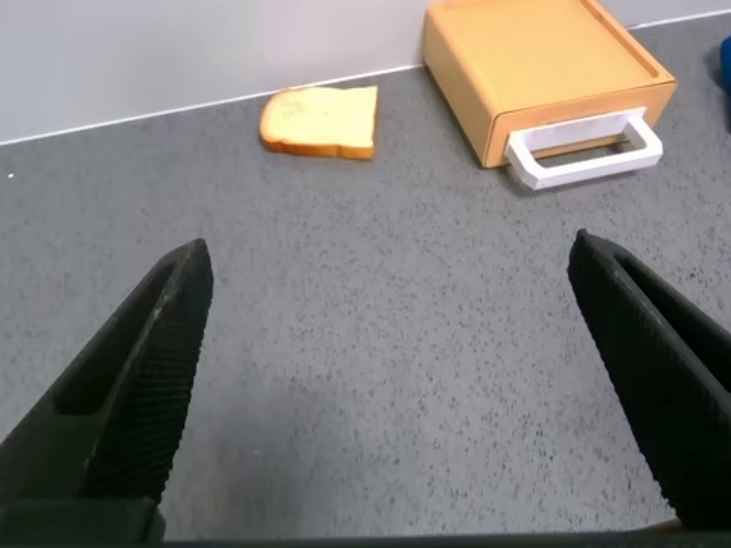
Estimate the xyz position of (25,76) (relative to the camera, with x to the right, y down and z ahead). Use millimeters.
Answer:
(-378, -219, 530)

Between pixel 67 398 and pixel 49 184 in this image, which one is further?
pixel 49 184

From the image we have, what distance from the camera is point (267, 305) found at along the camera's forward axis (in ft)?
1.48

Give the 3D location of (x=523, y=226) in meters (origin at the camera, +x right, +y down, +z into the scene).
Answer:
(0.157, -0.048, 0.495)

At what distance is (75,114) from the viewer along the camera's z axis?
1.902ft

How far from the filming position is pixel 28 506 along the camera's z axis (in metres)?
0.06

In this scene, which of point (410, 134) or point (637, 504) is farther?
point (410, 134)

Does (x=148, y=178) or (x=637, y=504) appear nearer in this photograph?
(x=637, y=504)

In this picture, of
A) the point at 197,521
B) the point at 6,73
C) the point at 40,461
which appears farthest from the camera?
the point at 6,73

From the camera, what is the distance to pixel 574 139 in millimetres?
517

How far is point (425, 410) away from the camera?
394mm

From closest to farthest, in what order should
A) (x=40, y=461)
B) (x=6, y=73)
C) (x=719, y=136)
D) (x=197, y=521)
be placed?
(x=40, y=461)
(x=197, y=521)
(x=6, y=73)
(x=719, y=136)

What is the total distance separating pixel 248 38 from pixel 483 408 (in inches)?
18.71

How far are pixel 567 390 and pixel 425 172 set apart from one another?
26.5 cm

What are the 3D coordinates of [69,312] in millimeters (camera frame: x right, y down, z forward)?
(-277, 36, 450)

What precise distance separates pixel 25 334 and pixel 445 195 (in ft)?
1.40

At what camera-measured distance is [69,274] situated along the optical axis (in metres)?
0.47

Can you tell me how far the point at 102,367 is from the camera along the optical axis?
7.9 centimetres

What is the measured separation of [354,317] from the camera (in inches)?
17.38

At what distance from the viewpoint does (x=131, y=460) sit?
0.248 feet

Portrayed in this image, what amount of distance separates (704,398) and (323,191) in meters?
0.47

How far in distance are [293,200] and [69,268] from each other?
234 millimetres

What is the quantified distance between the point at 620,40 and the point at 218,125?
0.47 meters
